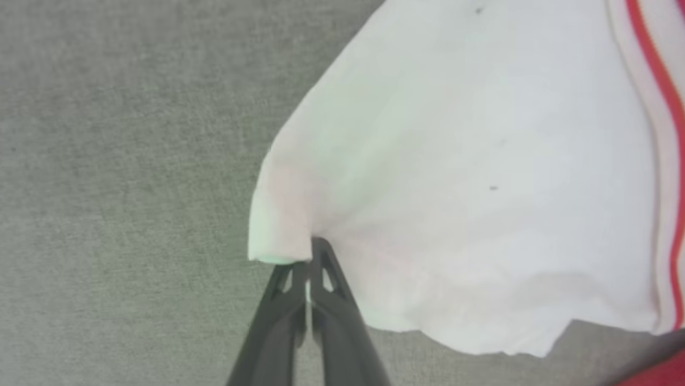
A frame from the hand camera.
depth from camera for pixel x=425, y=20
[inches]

4.0 inches

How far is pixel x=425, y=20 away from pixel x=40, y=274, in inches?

7.9 inches

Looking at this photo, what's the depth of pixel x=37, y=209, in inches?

5.4 inches

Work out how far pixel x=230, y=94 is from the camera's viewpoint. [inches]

4.6 inches

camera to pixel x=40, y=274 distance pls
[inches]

5.8 inches

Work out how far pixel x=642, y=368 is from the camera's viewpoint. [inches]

5.9 inches

